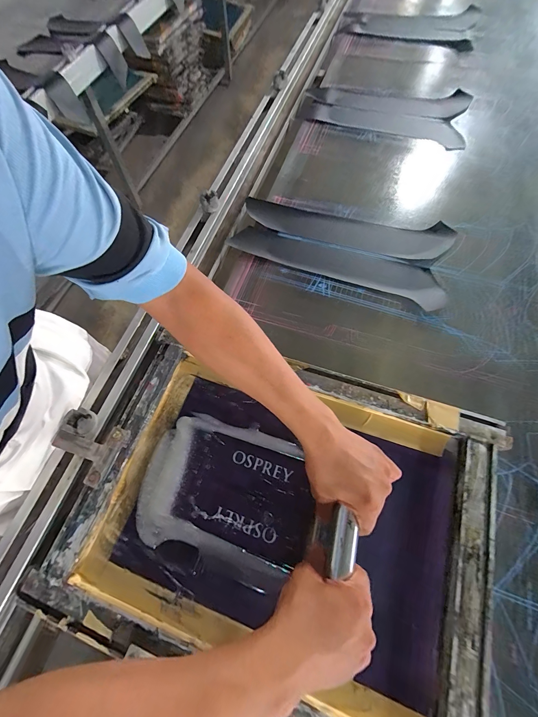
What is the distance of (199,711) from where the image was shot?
0.197m

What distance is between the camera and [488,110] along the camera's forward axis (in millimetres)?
826

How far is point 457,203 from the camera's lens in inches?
26.02

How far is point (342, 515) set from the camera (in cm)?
32.1

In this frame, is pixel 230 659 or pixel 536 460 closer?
pixel 230 659

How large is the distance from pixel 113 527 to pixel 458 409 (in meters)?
0.529

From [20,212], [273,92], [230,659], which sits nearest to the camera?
[20,212]

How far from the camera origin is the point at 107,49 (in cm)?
99.6

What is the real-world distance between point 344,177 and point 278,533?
2.580 feet

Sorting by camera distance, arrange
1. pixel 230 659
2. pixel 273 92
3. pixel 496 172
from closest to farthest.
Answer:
pixel 230 659, pixel 496 172, pixel 273 92

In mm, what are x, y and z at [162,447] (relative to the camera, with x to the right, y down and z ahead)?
(-166, 139, 451)

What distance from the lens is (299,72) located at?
911 mm

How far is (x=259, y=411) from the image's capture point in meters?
0.478

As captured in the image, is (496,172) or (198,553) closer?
(198,553)

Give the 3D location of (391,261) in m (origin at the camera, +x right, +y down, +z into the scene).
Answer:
(0.242, -0.194, 0.606)

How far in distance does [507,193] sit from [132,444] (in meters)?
0.920

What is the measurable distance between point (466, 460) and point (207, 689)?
0.398m

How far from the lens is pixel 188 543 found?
0.402m

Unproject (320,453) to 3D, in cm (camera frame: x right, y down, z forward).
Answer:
(5.3, 10.0, 31.3)

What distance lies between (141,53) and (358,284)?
126.2 centimetres

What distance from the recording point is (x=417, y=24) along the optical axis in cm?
99.6

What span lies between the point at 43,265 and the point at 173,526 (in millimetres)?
360

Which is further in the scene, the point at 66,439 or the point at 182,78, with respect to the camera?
the point at 182,78
